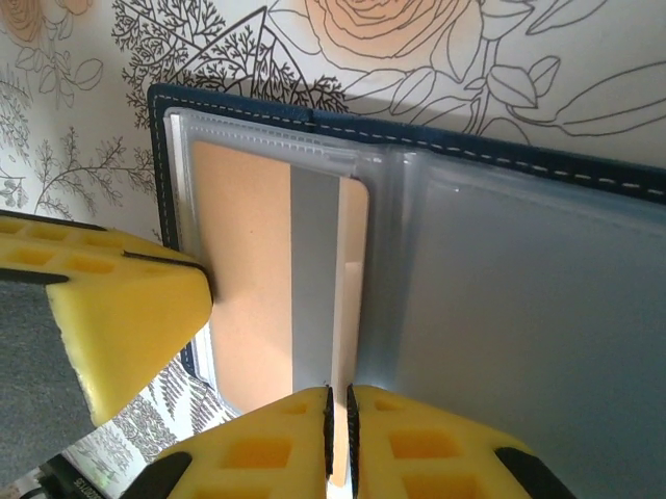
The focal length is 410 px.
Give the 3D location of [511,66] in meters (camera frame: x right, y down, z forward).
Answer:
(0.028, -0.030, 0.065)

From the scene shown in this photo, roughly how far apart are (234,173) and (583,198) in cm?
7.3

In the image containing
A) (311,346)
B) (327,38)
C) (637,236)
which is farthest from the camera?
(311,346)

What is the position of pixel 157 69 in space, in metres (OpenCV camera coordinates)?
(-0.051, -0.051, 0.114)

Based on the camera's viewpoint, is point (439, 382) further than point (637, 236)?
Yes

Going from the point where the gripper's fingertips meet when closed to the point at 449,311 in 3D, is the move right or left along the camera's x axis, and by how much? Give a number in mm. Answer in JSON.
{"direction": "right", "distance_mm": 22}

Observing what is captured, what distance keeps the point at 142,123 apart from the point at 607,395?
139 mm

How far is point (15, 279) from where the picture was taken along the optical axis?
3.09 inches

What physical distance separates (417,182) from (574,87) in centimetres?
2.9

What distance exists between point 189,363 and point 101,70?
105 mm

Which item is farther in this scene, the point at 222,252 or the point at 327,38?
the point at 222,252

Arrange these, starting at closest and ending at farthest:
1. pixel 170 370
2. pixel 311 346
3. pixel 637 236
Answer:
1. pixel 637 236
2. pixel 311 346
3. pixel 170 370

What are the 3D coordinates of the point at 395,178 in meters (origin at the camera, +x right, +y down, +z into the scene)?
(0.012, -0.014, 0.078)

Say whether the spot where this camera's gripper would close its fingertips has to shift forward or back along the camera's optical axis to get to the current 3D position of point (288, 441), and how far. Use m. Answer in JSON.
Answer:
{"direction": "back", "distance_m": 0.025}

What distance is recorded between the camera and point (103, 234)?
118 mm

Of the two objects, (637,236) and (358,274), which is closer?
(637,236)

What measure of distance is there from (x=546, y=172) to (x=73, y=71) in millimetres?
153

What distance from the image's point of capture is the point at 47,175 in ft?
0.585

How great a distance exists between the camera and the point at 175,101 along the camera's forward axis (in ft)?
0.359

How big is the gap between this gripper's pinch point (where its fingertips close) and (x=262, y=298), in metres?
0.034

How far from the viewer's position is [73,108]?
0.147m

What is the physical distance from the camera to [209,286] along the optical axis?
118 millimetres

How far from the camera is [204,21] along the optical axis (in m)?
0.098

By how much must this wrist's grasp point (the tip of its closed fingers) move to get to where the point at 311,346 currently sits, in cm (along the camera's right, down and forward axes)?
(-0.7, -1.1, 0.9)

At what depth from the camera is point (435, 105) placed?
7.4cm

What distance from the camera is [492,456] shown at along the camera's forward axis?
0.061 m
